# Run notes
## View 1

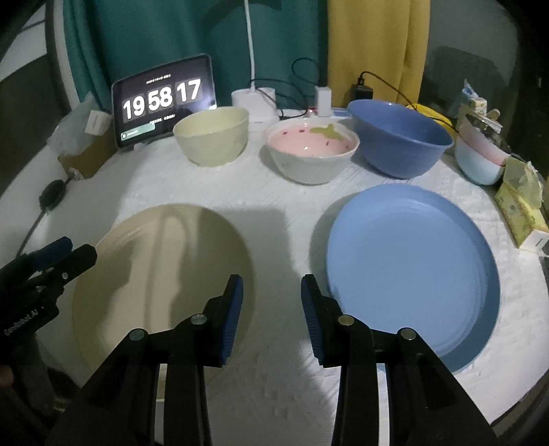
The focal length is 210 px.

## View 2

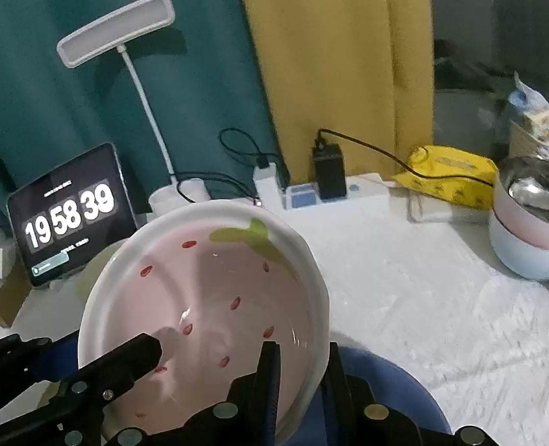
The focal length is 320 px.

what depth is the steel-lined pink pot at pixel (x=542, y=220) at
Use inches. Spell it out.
Eight inches.
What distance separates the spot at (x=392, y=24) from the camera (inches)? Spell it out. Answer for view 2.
Twelve inches.
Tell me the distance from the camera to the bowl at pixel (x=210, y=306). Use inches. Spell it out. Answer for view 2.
Seven inches.
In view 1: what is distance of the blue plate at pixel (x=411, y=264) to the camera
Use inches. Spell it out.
Seven inches.
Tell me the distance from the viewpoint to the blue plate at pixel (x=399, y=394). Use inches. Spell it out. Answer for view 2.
Six inches.
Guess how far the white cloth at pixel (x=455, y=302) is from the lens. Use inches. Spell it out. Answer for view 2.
Eleven inches.
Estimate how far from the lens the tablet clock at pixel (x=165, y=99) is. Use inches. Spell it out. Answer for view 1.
Fourteen inches.
